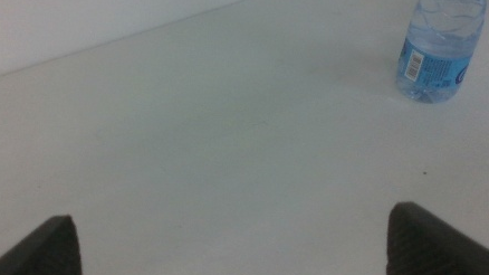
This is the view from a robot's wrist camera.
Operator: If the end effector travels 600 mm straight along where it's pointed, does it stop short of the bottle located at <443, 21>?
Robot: no
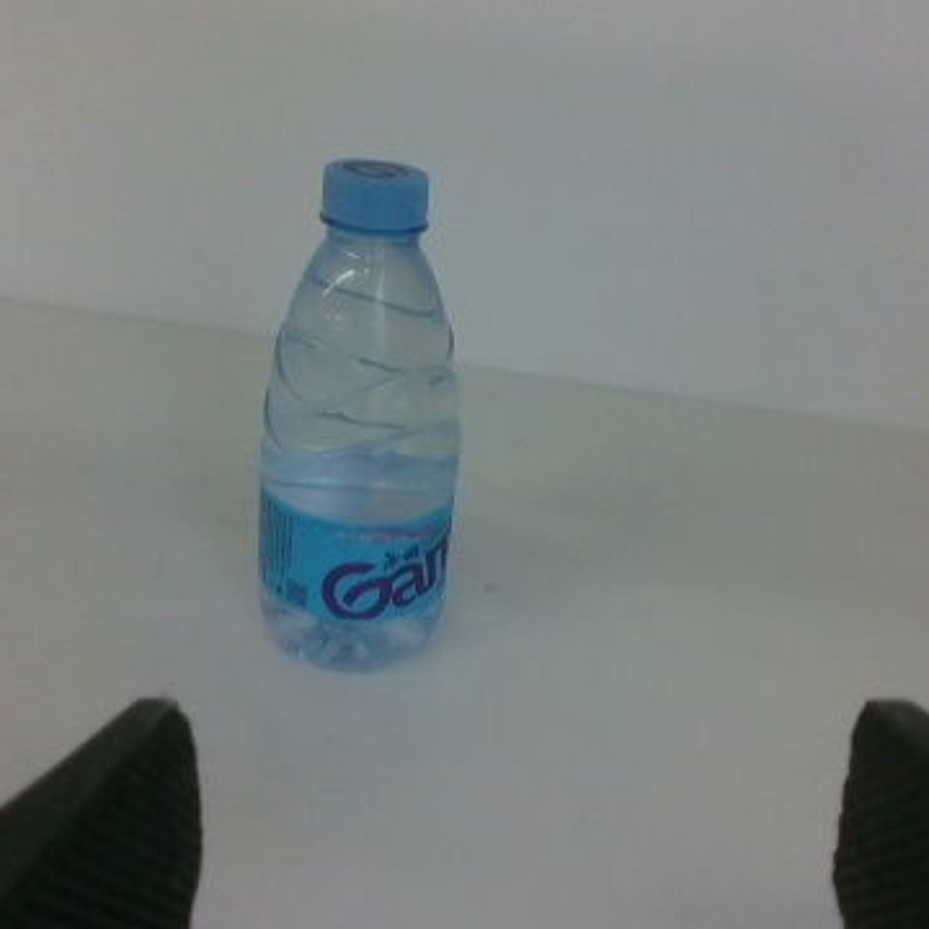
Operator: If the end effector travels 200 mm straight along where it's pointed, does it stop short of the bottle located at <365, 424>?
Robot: yes
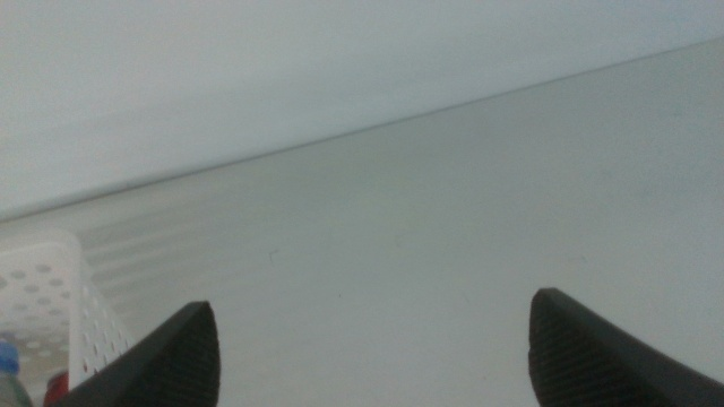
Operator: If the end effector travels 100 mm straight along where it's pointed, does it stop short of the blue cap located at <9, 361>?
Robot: yes
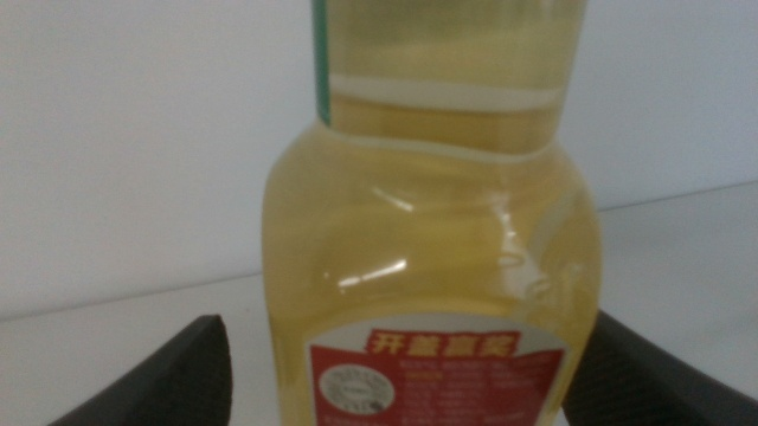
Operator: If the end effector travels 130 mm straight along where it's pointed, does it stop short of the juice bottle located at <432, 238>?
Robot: yes
